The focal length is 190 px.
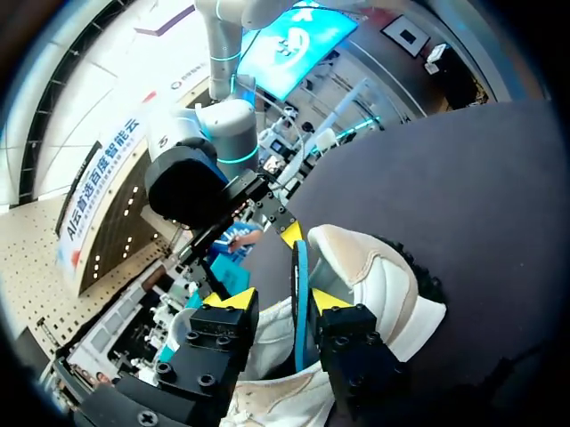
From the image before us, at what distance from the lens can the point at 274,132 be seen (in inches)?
106.35

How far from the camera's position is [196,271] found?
0.185 m

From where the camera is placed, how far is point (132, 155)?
15.948ft

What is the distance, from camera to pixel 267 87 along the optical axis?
1197 mm

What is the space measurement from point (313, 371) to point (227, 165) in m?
0.354

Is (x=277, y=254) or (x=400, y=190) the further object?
(x=277, y=254)

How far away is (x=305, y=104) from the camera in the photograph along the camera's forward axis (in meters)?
4.203

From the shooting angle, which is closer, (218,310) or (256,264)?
(218,310)

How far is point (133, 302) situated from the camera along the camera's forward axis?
433.2 centimetres

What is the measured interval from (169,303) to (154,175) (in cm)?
606.2

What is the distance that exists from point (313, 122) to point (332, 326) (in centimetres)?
508.6

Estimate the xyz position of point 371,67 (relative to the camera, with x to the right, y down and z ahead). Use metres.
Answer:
(0.777, -1.328, 1.119)

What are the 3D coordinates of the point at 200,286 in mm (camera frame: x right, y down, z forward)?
(-89, 74, 180)

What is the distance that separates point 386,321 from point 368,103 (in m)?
3.160

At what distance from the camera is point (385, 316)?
82 millimetres

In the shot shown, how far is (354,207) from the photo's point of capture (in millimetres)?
344

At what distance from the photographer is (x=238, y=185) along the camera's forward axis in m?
0.186

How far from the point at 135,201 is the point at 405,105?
7801 millimetres

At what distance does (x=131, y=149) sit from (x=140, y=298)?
5.337 meters

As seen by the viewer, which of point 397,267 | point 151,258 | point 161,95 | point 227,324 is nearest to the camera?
point 227,324

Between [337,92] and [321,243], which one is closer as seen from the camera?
[321,243]

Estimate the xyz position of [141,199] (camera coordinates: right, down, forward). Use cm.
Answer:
(-533.8, -68.6, 558.6)

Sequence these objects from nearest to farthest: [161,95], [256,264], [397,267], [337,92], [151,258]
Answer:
[397,267] → [256,264] → [337,92] → [161,95] → [151,258]
